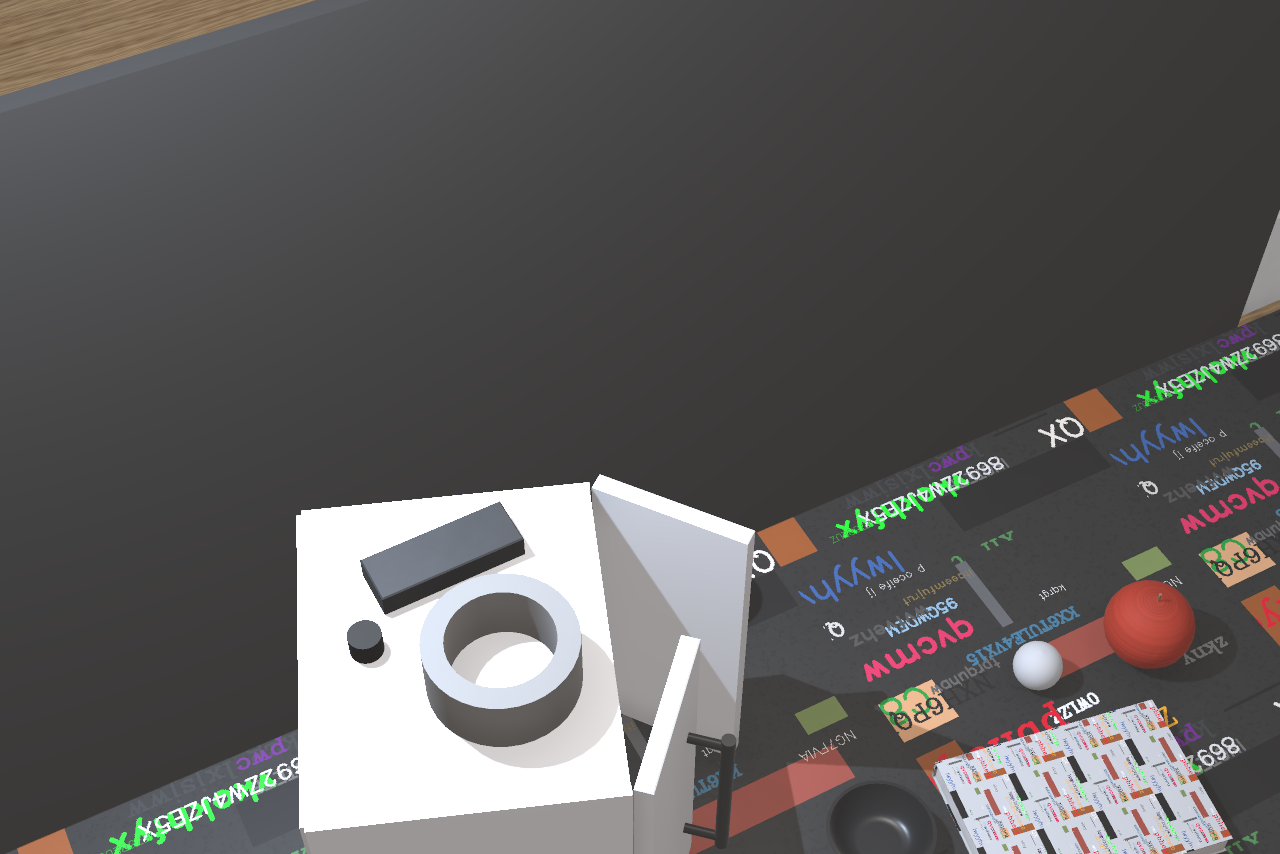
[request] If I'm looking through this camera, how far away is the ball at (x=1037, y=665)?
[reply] 1.59 m
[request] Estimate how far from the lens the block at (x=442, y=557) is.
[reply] 1.30 m
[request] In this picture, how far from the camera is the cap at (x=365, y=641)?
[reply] 1.26 m
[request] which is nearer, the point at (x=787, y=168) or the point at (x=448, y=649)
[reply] the point at (x=448, y=649)
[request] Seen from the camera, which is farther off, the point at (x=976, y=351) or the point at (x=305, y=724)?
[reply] the point at (x=976, y=351)
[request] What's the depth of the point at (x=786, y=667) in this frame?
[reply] 1.63 m
